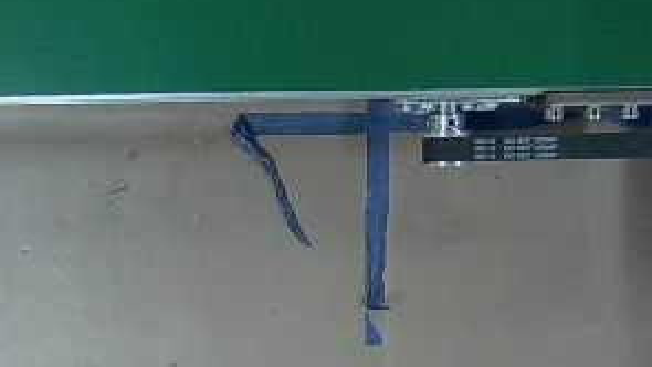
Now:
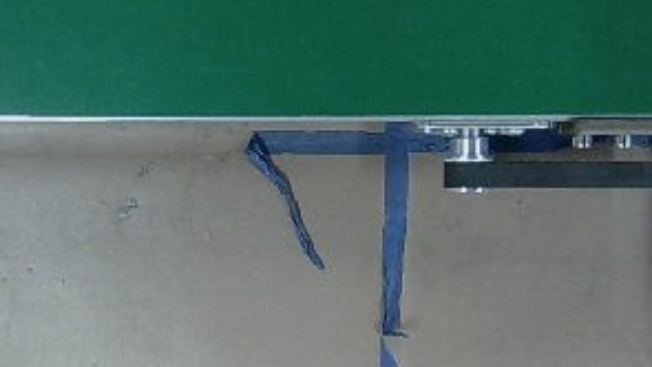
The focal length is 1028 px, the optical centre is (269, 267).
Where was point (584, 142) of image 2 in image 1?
[556, 115]
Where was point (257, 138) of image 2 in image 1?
[243, 120]
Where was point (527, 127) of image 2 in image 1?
[501, 101]
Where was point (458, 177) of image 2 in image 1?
[437, 153]
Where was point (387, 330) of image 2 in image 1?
[372, 305]
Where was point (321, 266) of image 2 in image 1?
[306, 243]
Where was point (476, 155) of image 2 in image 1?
[453, 131]
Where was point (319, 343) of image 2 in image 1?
[306, 318]
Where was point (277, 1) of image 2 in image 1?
out of view
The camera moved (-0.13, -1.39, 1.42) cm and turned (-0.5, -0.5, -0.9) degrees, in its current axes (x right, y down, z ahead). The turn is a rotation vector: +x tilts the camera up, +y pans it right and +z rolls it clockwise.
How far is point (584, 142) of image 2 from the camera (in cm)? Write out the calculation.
Match in image 1: (556, 115)
Lens distortion: small
With the camera's turn undone = (556, 115) rotated by (0.5, 0.5, 0.9) degrees = (569, 110)
Disparity in y = 110 − 142 = -32 px
Pixels from centre = 110 − 267 = -157 px
Depth = (focal length × move down − pixels from centre × move ahead) / disparity = (1028 × (-1.39) − (-157) × 1.42) / (-32) = (-1428.92 − (-222.94)) / (-32) = -1205.98 / (-32) = 37.7 cm
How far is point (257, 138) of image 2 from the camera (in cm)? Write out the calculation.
Match in image 1: (243, 120)
Lens distortion: small
With the camera's turn undone = (243, 120) rotated by (0.5, 0.5, 0.9) degrees = (254, 111)
Disparity in y = 111 − 138 = -27 px
Pixels from centre = 111 − 267 = -156 px
Depth = (focal length × move down − pixels from centre × move ahead) / disparity = (1028 × (-1.39) − (-156) × 1.42) / (-27) = (-1428.92 − (-221.52)) / (-27) = -1207.4 / (-27) = 44.7 cm
